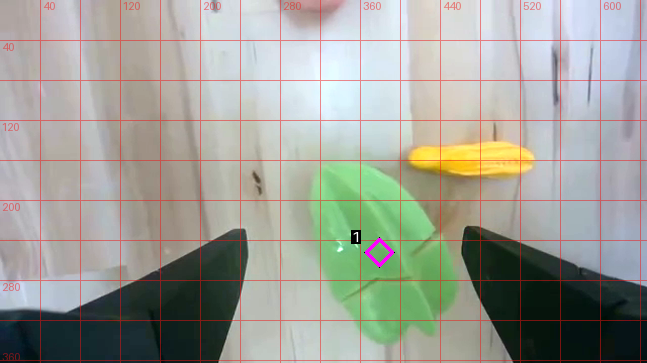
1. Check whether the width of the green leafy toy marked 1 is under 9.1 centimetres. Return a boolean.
true
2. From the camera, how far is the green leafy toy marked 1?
approx. 12.6 centimetres
